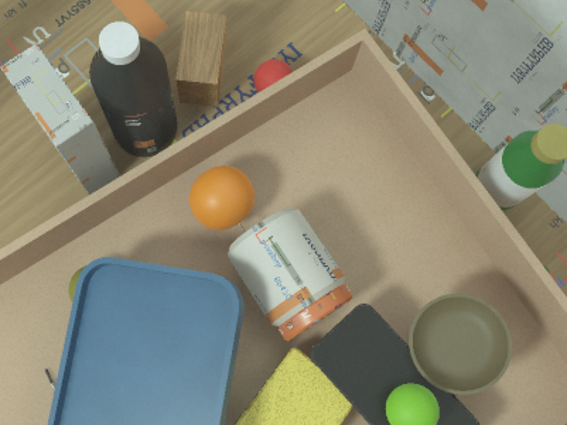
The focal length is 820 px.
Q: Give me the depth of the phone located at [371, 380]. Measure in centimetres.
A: 71.2 cm
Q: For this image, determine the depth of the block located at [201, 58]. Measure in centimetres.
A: 75.4 cm
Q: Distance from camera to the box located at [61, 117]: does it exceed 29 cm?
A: yes
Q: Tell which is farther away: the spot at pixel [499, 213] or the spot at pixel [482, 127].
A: the spot at pixel [482, 127]
